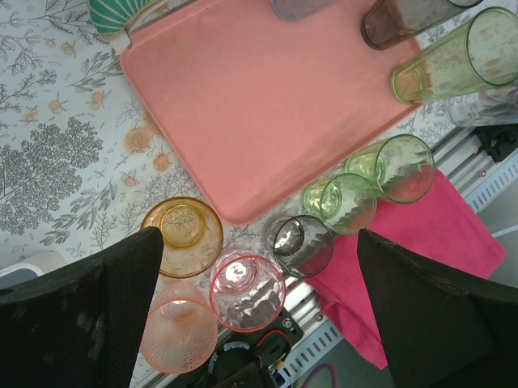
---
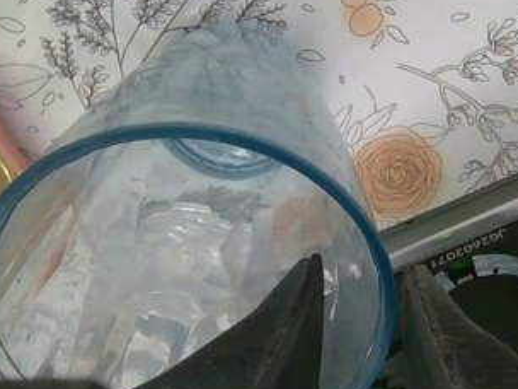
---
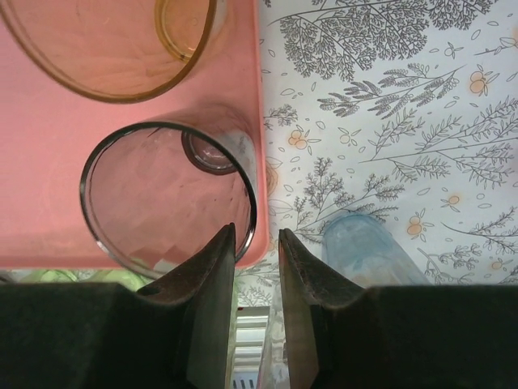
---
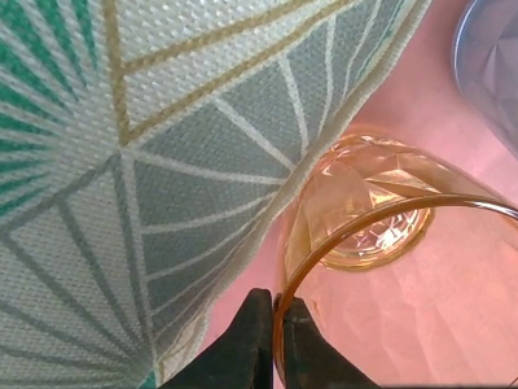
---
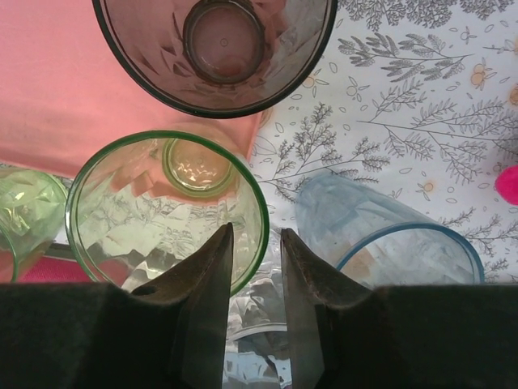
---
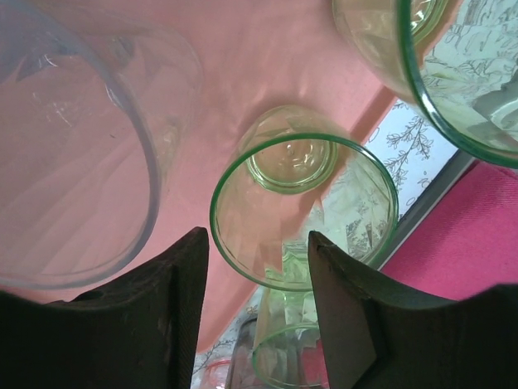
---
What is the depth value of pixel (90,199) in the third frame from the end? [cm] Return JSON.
{"result_cm": 9.3}

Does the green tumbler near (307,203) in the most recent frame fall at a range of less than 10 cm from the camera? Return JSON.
{"result": false}

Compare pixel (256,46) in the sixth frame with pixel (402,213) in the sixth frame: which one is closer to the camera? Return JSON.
{"result": "pixel (256,46) in the sixth frame"}

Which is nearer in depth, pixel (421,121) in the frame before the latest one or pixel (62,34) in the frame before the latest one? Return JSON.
{"result": "pixel (62,34) in the frame before the latest one"}

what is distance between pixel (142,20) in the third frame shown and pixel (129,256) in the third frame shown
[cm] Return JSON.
{"result_cm": 18.2}

